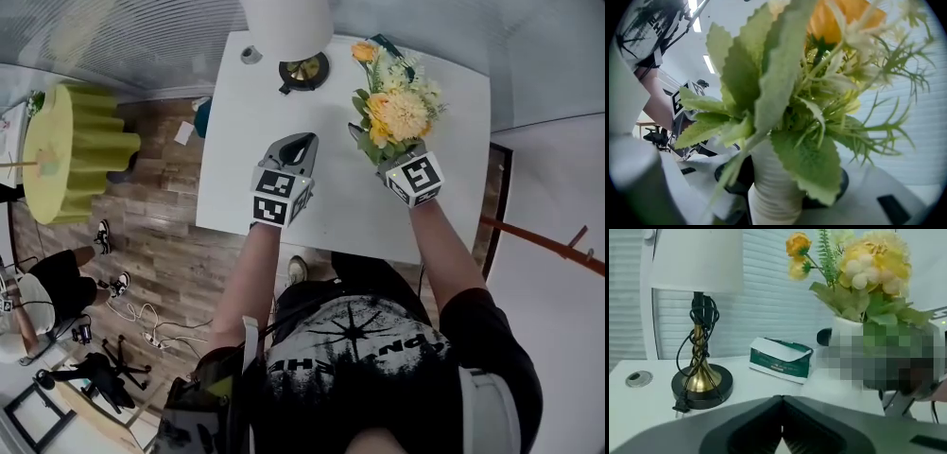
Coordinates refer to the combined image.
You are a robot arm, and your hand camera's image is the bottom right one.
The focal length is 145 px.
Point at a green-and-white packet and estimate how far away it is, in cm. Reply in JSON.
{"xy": [781, 358], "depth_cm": 33.6}
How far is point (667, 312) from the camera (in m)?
0.327
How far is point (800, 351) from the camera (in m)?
0.364
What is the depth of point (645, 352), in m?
0.312
